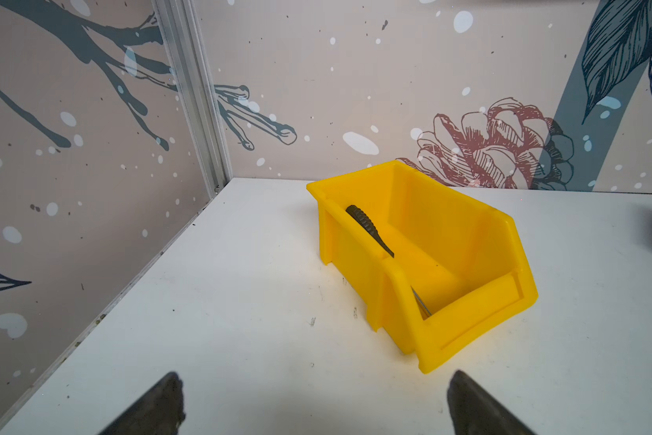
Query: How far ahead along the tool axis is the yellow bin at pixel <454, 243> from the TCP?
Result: 16.5 cm.
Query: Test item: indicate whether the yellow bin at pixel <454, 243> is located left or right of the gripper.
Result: Right, that's it.
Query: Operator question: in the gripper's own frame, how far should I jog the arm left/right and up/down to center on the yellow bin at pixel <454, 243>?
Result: You'd move 14.3 cm to the right and 4.0 cm down.
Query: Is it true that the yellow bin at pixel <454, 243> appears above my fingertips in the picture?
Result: Yes.
